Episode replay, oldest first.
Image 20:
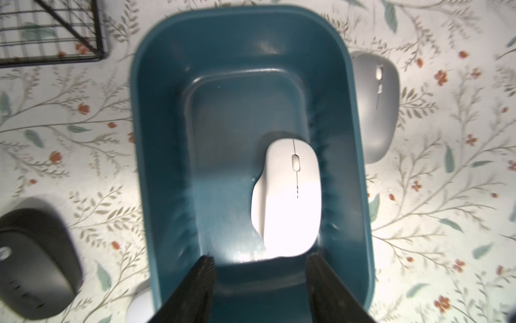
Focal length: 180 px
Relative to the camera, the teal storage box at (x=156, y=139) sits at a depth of 14.6 cm.
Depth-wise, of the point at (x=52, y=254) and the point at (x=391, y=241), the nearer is the point at (x=52, y=254).
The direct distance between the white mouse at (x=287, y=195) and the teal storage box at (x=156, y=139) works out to 11.9 cm.
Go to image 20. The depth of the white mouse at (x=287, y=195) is 16.4 cm.
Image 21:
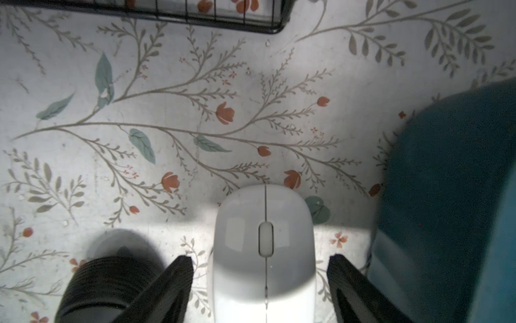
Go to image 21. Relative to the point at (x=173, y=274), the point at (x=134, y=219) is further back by 4.1 cm.
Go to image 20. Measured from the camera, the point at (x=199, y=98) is 18.8 cm away.
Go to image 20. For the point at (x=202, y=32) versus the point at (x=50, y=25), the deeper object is the point at (x=50, y=25).
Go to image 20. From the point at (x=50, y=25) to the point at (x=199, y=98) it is 16.3 cm.
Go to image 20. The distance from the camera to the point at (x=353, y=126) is 13.5 cm.
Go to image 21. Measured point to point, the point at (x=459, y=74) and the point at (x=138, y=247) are 22.1 cm apart.
